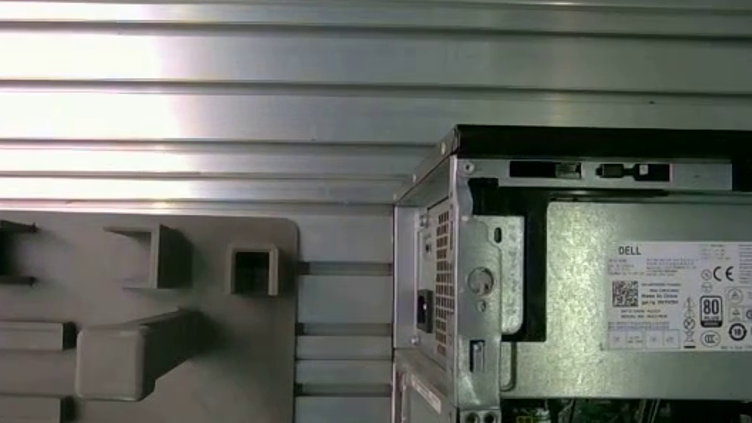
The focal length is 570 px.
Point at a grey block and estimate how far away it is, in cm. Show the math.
Position in the image: (123, 358)
Opposite edges: (131, 322), (144, 396)
Size in pixels = √((144 - 131)² + (396 - 322)²) = 75 px
Actual size ≈ 3.1 cm
Distance = focal length × actual size / size in pixels = 570 × 3.1 / 75 = 23.6 cm
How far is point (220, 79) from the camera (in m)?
0.378
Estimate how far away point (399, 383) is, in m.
0.336
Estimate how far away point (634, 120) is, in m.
0.380
